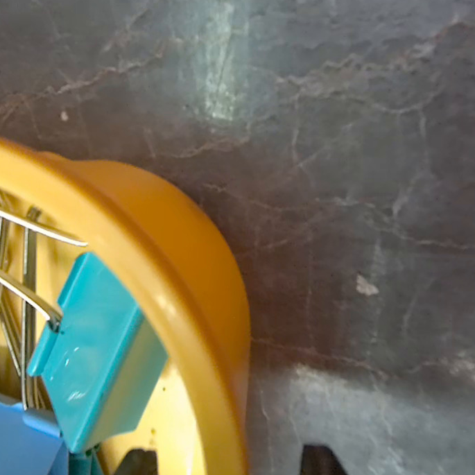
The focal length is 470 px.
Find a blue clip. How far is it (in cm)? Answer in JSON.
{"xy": [98, 362], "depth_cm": 11.3}
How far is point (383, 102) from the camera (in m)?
0.114
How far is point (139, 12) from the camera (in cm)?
12.6
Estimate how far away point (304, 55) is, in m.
0.117
